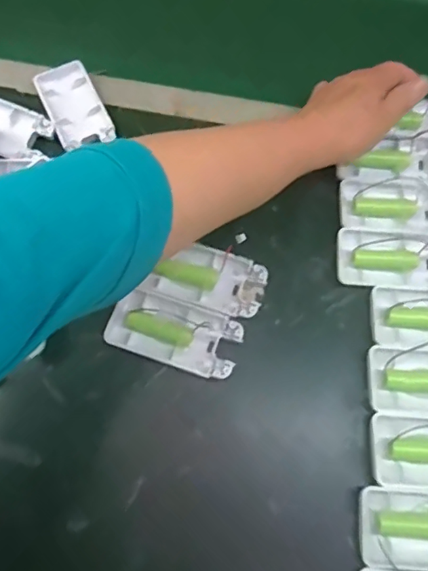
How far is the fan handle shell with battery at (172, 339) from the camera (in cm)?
38.3
